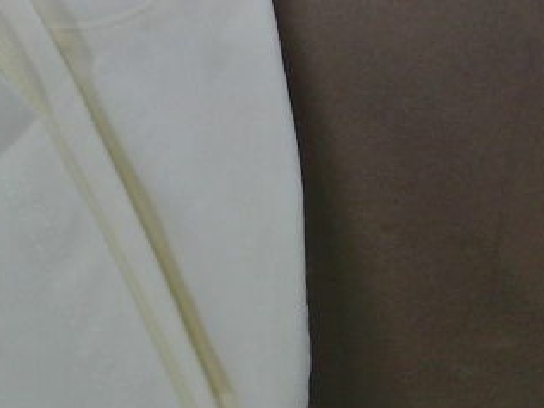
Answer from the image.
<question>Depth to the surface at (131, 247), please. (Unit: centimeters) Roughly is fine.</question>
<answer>21 cm, roughly.</answer>
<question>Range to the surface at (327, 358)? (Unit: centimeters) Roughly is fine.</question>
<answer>It's 21 cm away.</answer>
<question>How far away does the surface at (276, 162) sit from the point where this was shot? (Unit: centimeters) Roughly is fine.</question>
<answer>Roughly 20 cm from the viewpoint.</answer>
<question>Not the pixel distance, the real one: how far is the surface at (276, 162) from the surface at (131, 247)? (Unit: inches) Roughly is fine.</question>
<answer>The distance is about 2 in.</answer>
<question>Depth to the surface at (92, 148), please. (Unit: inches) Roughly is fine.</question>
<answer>That's 8 in.</answer>
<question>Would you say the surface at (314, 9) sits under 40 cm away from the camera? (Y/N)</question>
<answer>Y</answer>
